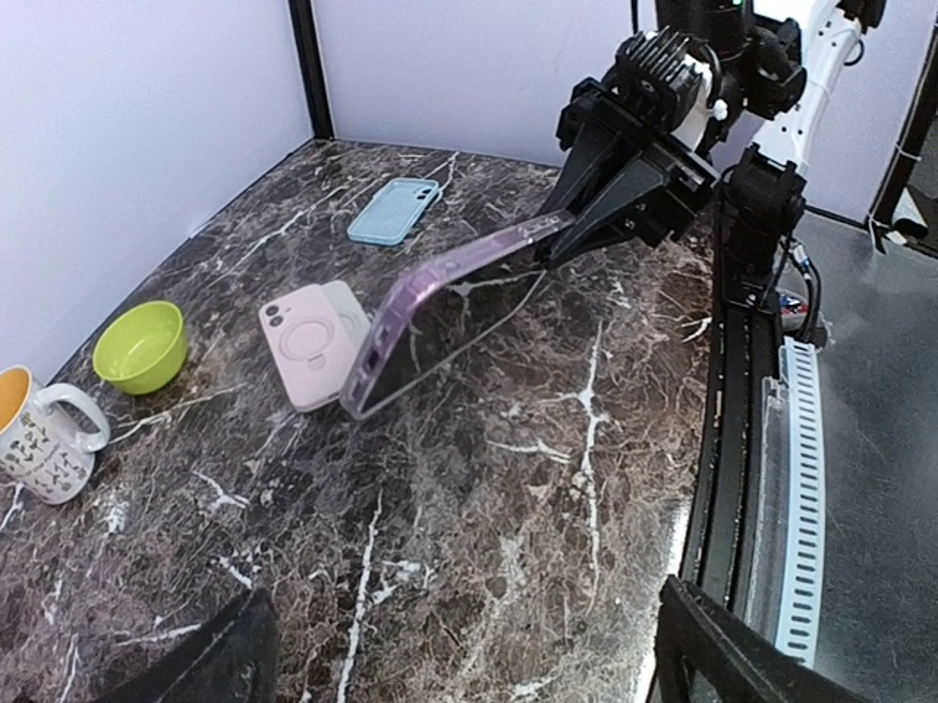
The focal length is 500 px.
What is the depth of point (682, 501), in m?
0.36
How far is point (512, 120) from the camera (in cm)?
77.8
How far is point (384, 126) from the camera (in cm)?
88.7
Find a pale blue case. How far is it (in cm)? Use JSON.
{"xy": [386, 220], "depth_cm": 63.6}
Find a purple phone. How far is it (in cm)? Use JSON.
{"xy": [402, 355], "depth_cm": 20.1}
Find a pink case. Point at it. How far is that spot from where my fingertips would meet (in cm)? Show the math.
Where the fingertips would meet: at (469, 620), depth ≈ 9.2 cm
Pink case: at (311, 344), depth ≈ 47.0 cm
Forward = object depth - fingertip depth = 47.0 - 9.2 = 37.8 cm
Right of the fingertips ≈ -14.2 cm
Down from the fingertips ≈ -6.2 cm
Total distance = √(forward² + right² + down²) = √(37.8² + (-14.2)² + (-6.2)²) = 40.9 cm
